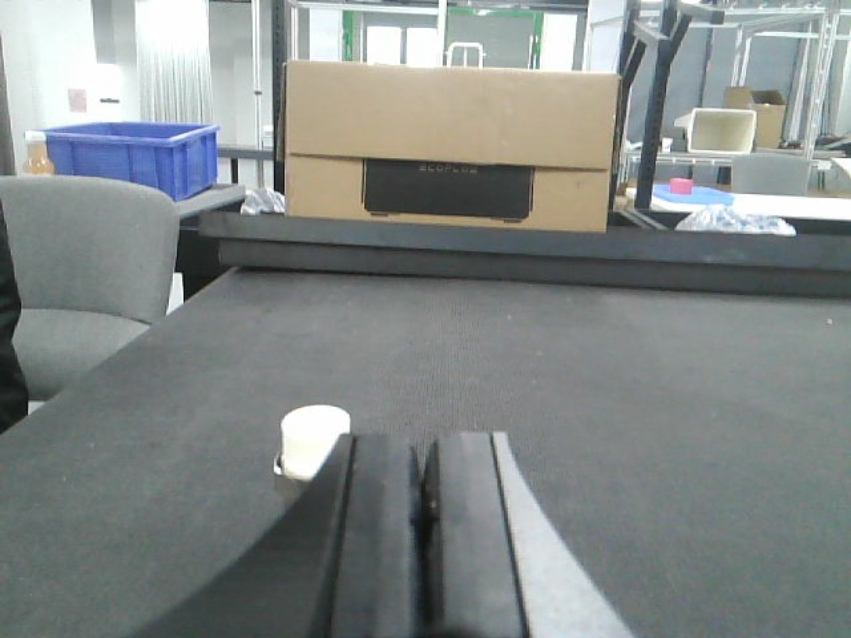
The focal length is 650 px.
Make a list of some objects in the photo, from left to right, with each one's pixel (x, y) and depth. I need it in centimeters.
- gray chair: [93, 259]; 114.6 cm
- blue plastic crate: [178, 160]; 151.3 cm
- white cylindrical object: [309, 433]; 30.5 cm
- cardboard box: [467, 146]; 89.8 cm

